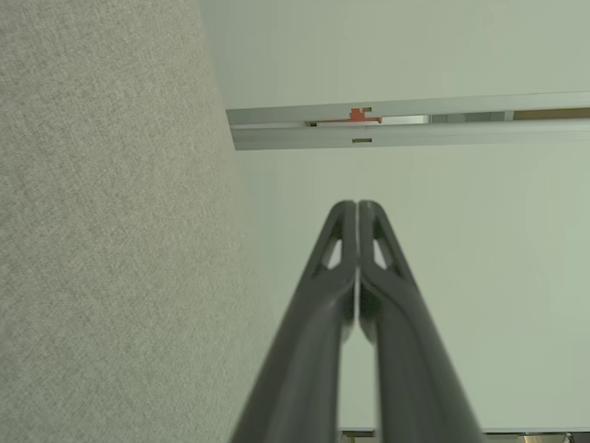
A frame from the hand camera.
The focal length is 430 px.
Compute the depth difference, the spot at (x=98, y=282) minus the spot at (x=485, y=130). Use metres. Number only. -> -0.464
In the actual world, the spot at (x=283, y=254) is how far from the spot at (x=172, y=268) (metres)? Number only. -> 0.612
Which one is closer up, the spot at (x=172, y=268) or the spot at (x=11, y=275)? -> spot at (x=11, y=275)
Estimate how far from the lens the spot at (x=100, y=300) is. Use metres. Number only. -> 0.224
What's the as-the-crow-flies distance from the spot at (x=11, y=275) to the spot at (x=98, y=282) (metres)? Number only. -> 0.049
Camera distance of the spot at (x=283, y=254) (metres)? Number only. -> 0.896
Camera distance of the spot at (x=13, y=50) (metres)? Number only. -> 0.173
